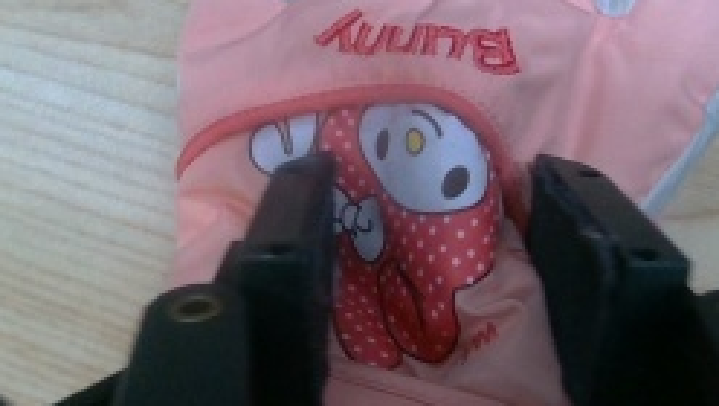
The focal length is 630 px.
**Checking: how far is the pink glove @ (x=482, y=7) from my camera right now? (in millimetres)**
It's roughly 101 millimetres from the lens.

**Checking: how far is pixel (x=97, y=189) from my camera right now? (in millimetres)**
It's roughly 126 millimetres from the lens.

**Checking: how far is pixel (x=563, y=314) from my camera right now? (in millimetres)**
It's roughly 85 millimetres from the lens.

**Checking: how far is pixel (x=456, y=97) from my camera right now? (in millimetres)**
It's roughly 96 millimetres from the lens.

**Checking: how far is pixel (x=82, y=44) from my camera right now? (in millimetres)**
It's roughly 136 millimetres from the lens.

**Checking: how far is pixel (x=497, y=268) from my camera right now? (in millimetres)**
It's roughly 95 millimetres from the lens.

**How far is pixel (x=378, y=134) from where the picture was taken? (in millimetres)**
That's 97 millimetres.

